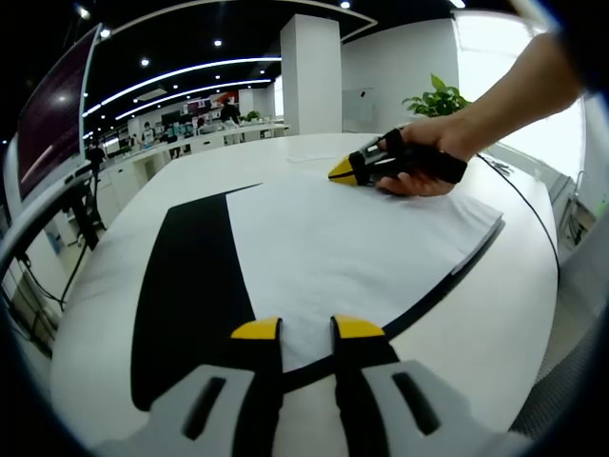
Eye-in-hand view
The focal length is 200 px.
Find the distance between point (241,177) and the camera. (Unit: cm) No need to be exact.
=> Maybe 40 centimeters.
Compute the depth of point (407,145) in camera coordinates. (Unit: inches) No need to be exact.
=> That's 9 inches.
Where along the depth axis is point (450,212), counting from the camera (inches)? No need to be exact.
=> 9 inches.
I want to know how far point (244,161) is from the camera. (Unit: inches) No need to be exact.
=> Depth: 21 inches.
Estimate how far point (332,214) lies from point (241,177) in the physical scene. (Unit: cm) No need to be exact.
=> Straight line: 25 centimeters.
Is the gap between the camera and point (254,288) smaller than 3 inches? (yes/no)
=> no
